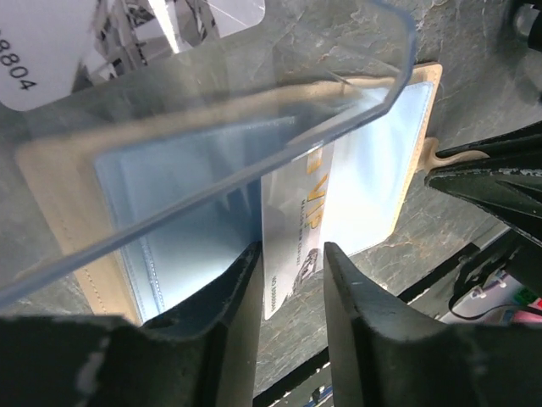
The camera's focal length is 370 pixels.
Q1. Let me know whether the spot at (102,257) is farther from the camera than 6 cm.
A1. yes

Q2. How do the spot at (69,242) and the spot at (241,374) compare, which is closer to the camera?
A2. Pretty sure it's the spot at (241,374).

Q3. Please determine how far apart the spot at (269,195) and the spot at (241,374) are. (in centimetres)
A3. My estimate is 6.5 cm.

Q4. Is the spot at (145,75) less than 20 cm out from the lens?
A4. yes

